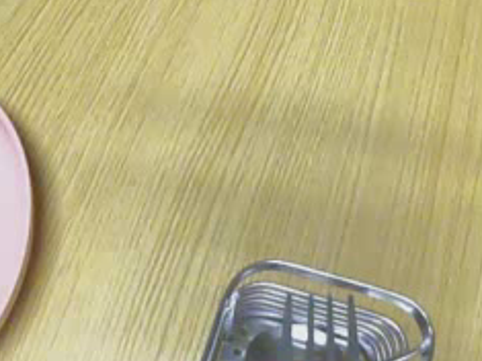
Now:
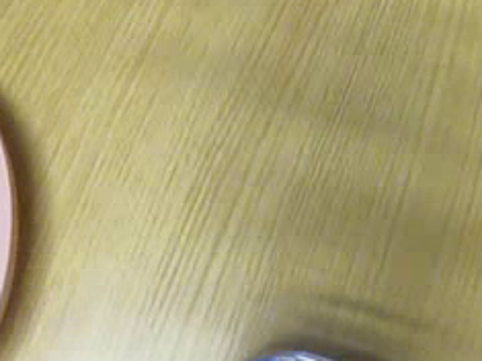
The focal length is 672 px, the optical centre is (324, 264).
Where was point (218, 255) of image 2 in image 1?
[201, 243]
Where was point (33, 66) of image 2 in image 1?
[40, 95]
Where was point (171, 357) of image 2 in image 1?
[163, 332]
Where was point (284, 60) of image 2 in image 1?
[249, 88]
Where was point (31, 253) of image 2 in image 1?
[43, 243]
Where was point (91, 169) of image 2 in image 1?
[91, 177]
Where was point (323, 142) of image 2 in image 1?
[284, 152]
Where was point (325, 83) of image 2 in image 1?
[284, 105]
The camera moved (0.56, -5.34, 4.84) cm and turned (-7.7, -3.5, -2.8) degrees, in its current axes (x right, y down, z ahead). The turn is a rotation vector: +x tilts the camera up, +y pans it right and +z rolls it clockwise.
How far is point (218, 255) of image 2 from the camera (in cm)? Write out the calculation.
Match in image 1: (201, 243)
Lens distortion: small
With the camera's turn undone = (201, 243) rotated by (7.7, 3.5, 2.8) degrees = (245, 147)
Parallax in y = 147 − 255 = -108 px
Pixels from centre = 147 − 264 = -117 px
Depth = (focal length × move down − pixels from centre × move ahead) ÷ parallax = (672 × (-5.34) − (-117) × 4.84) ÷ (-108) = (-3588.48 − (-566.28)) ÷ (-108) = -3022.2 ÷ (-108) = 28.0 cm
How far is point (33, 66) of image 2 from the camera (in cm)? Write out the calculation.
Match in image 1: (40, 95)
Lens distortion: too large to triangulate
Depth ≈ 28.5 cm
